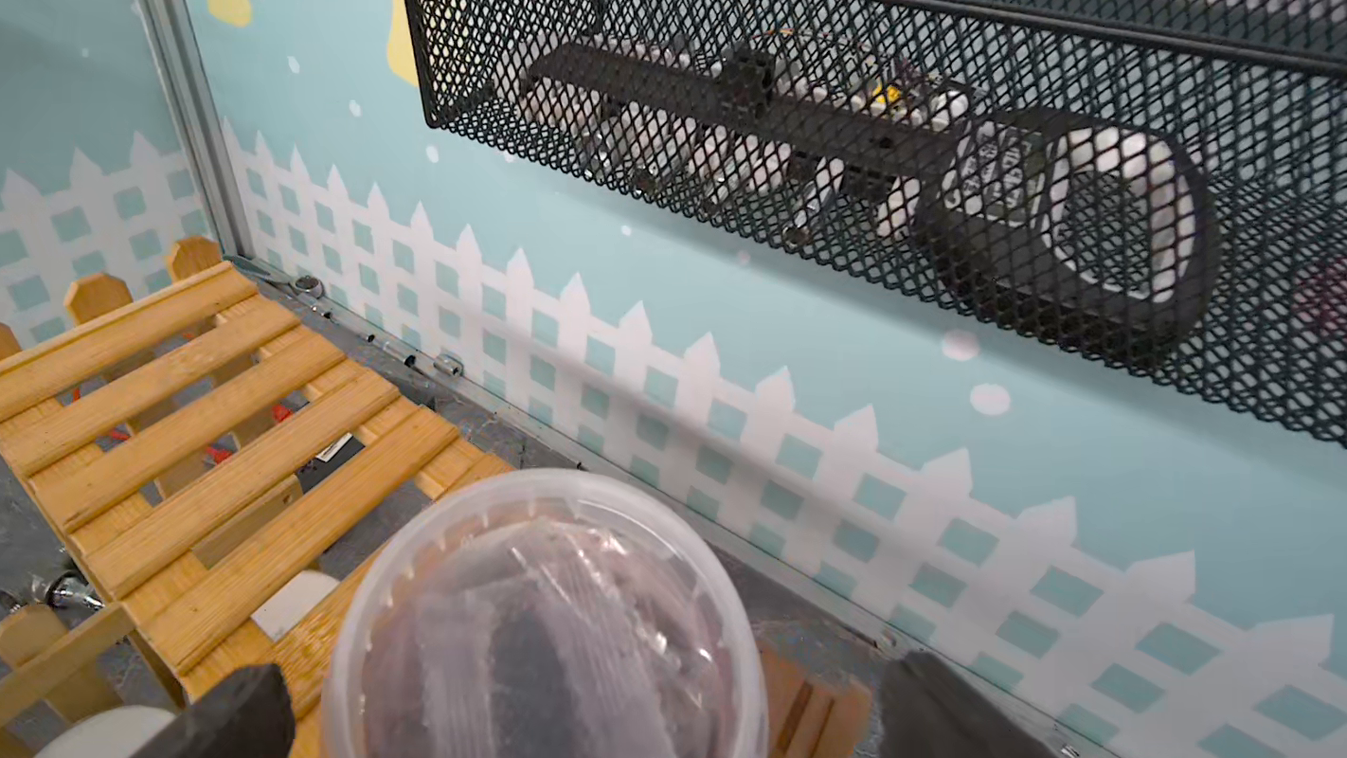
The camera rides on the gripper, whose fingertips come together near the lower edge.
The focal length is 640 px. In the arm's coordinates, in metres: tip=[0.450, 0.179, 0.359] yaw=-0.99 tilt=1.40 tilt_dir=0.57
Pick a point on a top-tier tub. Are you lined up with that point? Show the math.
Top-tier tub: pixel (543, 684)
Going straight down, the gripper lands at: (585, 721)
Error right in the picture ≈ -0.006 m
Error up in the picture ≈ 0.005 m
Picture right, in the arm's axes = (cos(yaw), sin(yaw)) = (cos(-0.99), sin(-0.99)) = (0.549, -0.836)
Picture up, in the arm's axes = (-sin(yaw), cos(yaw)) = (0.836, 0.549)
Move = error right × picture right + error up × picture up = -0.006 × (0.549, -0.836) + 0.005 × (0.836, 0.549) = (0.001, 0.008) m
Target = tip + move = (0.450, 0.179) + (0.001, 0.008) = (0.451, 0.187) m
Length of the move = √(0.001² + 0.008²) = 0.008 m
Lined up (within 0.02 m)? 0.008 < 0.02, so yes
